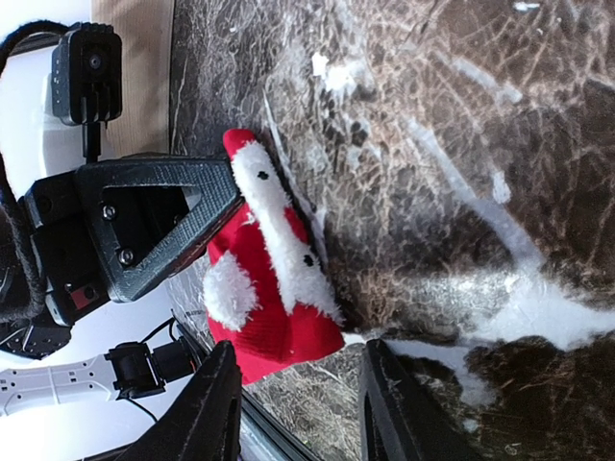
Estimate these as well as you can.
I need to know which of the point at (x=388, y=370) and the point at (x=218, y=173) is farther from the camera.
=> The point at (x=218, y=173).
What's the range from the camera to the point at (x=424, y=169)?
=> 6.1 cm.
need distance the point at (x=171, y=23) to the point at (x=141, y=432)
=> 80.5 cm.
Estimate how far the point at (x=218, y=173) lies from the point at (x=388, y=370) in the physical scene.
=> 8.5 cm.
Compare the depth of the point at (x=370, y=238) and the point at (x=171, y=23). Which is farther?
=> The point at (x=171, y=23).
